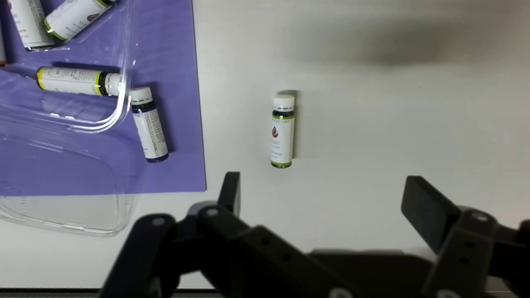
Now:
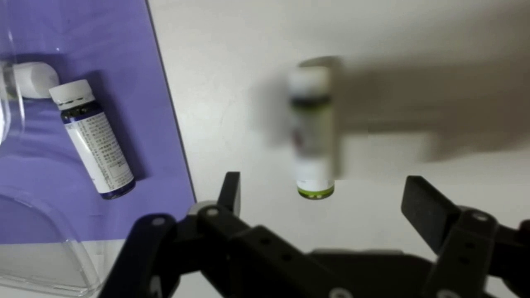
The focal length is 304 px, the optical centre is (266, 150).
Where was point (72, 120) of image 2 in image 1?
[140, 111]
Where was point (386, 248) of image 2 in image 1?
[318, 201]
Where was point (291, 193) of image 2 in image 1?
[266, 163]
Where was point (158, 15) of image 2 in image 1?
[200, 55]
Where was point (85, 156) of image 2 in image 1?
[143, 134]
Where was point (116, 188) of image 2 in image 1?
[159, 156]
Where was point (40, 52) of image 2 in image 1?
[118, 66]
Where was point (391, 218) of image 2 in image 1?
[321, 182]
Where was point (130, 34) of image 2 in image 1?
[180, 63]
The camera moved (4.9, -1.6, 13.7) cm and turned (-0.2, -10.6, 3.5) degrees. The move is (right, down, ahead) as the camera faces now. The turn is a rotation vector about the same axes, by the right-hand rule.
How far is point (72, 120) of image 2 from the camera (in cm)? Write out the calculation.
Match in image 1: (140, 111)
Lens distortion: small
Corrected for the turn = (140, 111) rotated by (0.2, 10.6, -3.5) degrees = (200, 118)
Shift in x = 200 - 72 = 128 px
Pixels from centre = 200 - 266 = -66 px
Depth = (focal length * move right - pixels from centre * move ahead) / shift = (304 * 4.9 - (-66) * 13.7) / 128 = (1489.6 - (-904.2)) / 128 = 2393.8 / 128 = 18.7 cm
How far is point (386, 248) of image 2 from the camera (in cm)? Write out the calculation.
Match in image 1: (318, 201)
Lens distortion: small
Corrected for the turn = (318, 201) rotated by (0.2, 10.6, -3.5) degrees = (382, 197)
Shift in y = 197 - 248 = -51 px
Pixels from centre = 197 - 150 = 47 px
Depth = (focal length * move down - pixels from centre * move ahead) / shift = (304 * (-1.6) - 47 * 13.7) / (-51) = (-486.4 - 643.9) / (-51) = -1130.3 / (-51) = 22.2 cm
